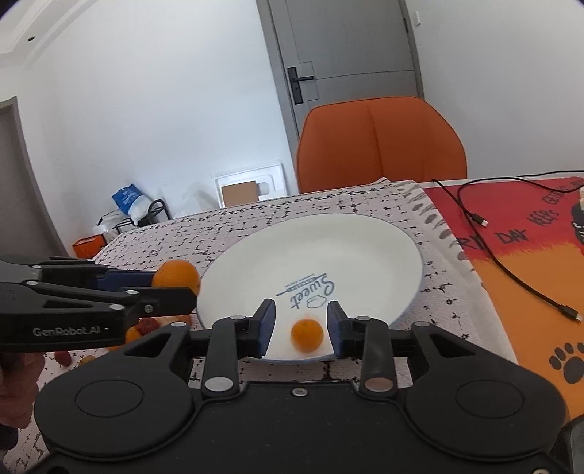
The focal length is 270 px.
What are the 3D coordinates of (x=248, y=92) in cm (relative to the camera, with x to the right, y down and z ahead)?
(-31.5, -91.3, 148.0)

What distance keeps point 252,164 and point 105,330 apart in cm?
171.7

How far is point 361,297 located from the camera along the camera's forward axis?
0.772 feet

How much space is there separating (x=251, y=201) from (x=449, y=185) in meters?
1.452

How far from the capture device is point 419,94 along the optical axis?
1388 mm

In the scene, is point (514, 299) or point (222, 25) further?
point (222, 25)

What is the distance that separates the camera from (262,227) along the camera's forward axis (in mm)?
410

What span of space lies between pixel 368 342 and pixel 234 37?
181.5cm

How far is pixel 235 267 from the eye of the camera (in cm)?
28.7

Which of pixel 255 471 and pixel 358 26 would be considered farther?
pixel 358 26

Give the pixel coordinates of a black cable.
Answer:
(531, 289)

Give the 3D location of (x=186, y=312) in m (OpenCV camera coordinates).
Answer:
(-0.072, 0.046, 0.159)

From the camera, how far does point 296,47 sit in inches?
51.66

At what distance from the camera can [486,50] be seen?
2.045 feet

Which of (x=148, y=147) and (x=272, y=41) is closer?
(x=272, y=41)

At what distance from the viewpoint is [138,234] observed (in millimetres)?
539

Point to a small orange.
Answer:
[307, 335]

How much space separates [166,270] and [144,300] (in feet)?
0.140

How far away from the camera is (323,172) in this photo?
0.682m
